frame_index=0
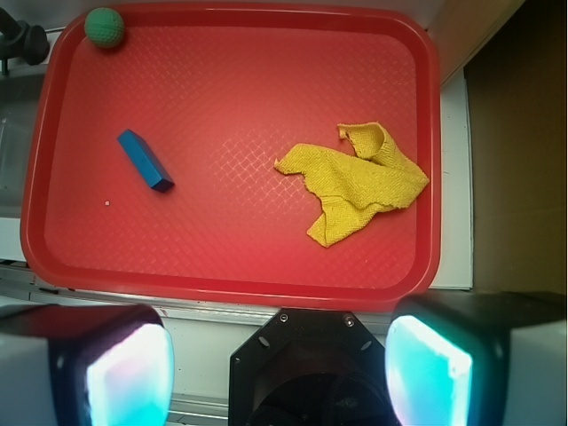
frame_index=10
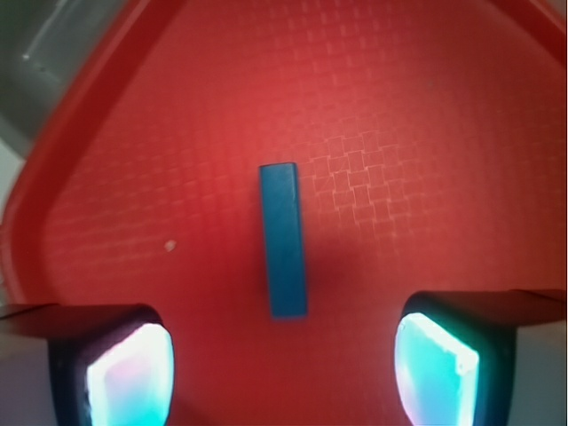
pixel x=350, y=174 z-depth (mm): 139
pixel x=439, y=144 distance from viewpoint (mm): 137
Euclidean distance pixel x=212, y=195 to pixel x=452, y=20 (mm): 148
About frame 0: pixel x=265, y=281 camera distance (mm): 278
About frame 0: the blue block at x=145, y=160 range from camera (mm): 262
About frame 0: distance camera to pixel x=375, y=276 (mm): 273
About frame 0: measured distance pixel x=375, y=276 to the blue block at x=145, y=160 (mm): 237
